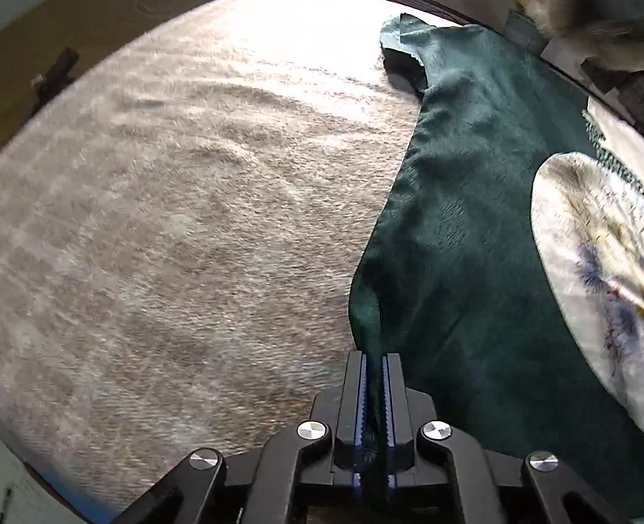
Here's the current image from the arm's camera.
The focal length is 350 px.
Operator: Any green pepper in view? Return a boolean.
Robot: false
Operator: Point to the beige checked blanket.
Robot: (172, 234)
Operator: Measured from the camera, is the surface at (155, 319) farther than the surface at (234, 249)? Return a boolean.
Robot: false
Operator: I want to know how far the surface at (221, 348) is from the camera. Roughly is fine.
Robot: around 121 mm
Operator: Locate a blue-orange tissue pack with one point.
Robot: I can't tell, because I don't see any blue-orange tissue pack.
